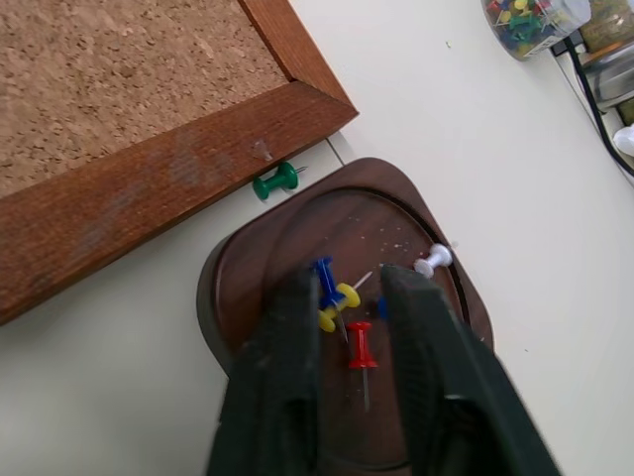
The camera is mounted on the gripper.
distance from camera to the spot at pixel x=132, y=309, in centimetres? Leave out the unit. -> 9.3
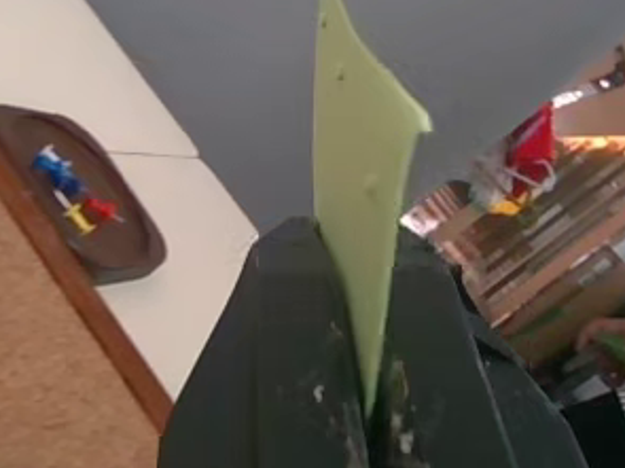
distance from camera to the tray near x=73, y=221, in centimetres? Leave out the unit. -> 34.2
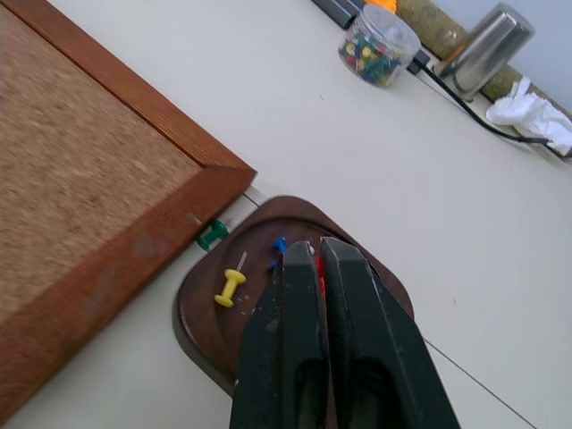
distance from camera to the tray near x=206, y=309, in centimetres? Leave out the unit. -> 12.5
